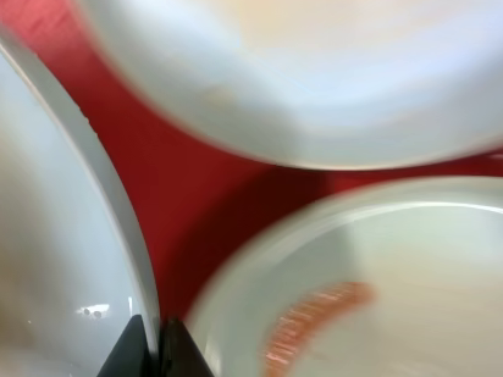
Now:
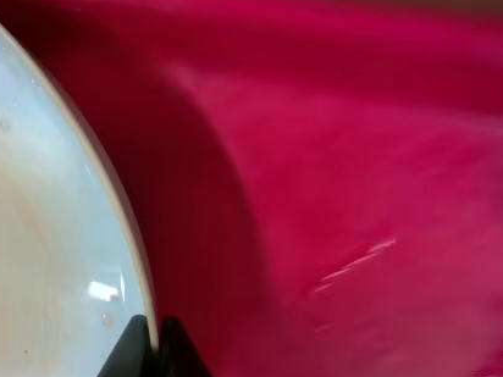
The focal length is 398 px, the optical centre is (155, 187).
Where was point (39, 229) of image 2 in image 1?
out of view
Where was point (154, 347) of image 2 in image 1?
on the gripper
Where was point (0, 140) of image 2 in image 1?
out of view
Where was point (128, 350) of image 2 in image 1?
on the gripper
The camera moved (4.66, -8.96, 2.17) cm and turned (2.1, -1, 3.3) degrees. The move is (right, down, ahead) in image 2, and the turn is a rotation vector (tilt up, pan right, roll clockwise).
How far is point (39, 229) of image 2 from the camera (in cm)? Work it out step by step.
In image 1: out of view, so can't triangulate
Estimated depth ≈ 11.3 cm
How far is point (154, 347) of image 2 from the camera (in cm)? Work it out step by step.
In image 1: it moves with the camera, so can't triangulate
Estimated depth ≈ 8.1 cm
